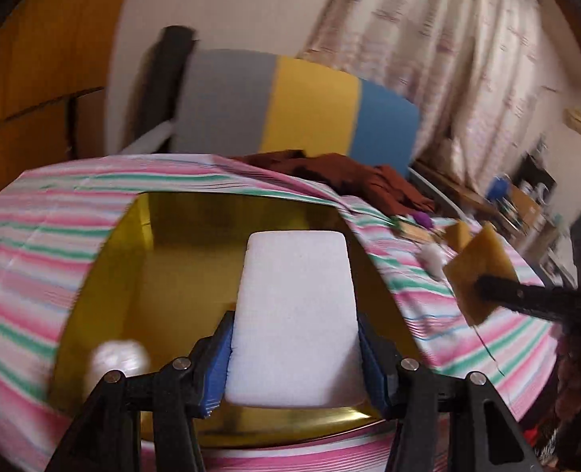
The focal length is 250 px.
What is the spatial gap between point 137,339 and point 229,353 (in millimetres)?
142

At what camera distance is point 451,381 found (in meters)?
0.062

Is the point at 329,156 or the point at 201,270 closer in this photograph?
the point at 201,270

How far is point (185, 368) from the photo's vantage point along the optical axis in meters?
0.071

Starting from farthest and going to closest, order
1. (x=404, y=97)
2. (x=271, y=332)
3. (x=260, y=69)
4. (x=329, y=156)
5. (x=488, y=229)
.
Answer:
(x=404, y=97)
(x=260, y=69)
(x=329, y=156)
(x=488, y=229)
(x=271, y=332)

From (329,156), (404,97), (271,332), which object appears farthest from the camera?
(404,97)

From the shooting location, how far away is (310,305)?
111 mm

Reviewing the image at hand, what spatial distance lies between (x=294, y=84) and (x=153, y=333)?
3.304ft

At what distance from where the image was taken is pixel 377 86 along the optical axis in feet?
3.214

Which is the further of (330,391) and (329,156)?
(329,156)

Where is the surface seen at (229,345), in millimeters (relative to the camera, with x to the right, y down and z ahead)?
(-27, 47, 96)

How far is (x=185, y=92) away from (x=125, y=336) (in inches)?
38.14

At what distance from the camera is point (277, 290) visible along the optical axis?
118mm

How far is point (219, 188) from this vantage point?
41.3 cm

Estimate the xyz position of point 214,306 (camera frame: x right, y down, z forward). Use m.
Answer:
(-0.075, 0.069, 0.227)

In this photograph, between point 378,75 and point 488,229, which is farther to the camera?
point 378,75

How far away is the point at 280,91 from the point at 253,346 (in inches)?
39.86

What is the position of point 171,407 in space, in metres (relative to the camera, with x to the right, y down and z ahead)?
(-0.034, 0.048, 0.051)

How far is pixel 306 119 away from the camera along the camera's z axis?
37.12 inches

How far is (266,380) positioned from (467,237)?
19.70 inches

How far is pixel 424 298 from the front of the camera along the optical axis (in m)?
0.293

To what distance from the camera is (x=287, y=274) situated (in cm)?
12.6

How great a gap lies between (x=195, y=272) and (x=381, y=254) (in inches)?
10.20
